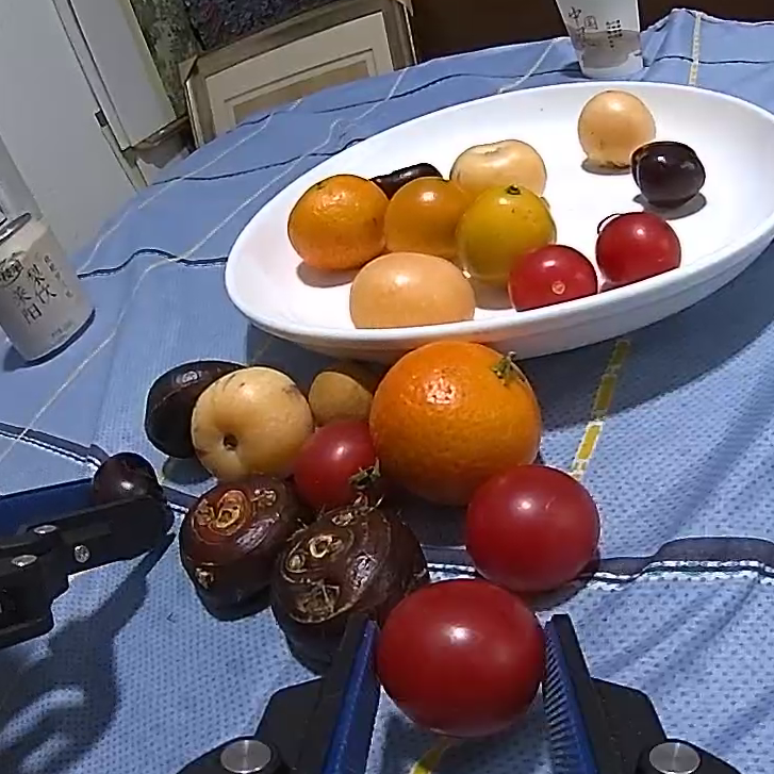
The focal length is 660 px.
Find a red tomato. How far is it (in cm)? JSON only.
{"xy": [460, 654], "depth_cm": 11.0}
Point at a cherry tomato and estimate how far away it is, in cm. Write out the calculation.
Location: (555, 274)
Edge pixels: (507, 285), (592, 264)
Size in the image = sqrt((592 - 507)**2 + (285 - 264)**2) = 88 px
Physical size ~ 2.8 cm
Distance = focal length * physical size / size in the image = 660 * 2.8 / 88 = 21.0 cm
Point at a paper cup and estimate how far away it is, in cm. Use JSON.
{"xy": [603, 15], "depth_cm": 41.3}
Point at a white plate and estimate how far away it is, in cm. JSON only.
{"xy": [756, 163], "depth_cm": 24.1}
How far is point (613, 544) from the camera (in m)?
0.159
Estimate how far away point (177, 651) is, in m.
0.174
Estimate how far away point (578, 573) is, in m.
0.149
